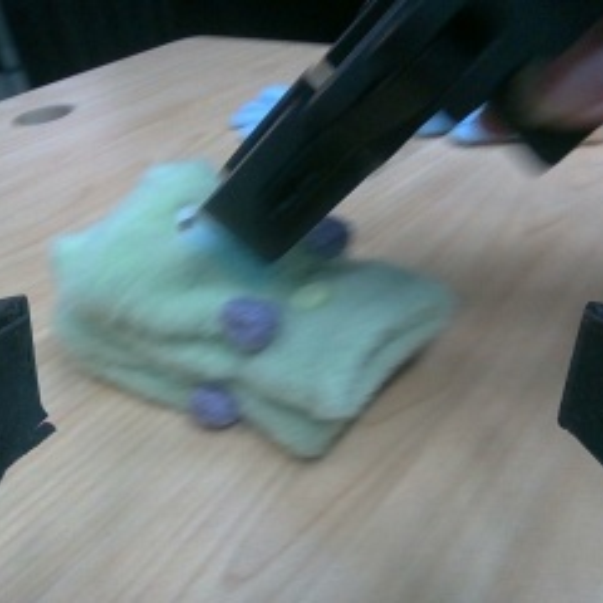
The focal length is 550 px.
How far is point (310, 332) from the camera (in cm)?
15.5
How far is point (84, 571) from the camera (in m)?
0.135
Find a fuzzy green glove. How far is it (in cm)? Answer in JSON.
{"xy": [234, 337], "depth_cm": 15.3}
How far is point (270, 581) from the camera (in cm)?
12.8
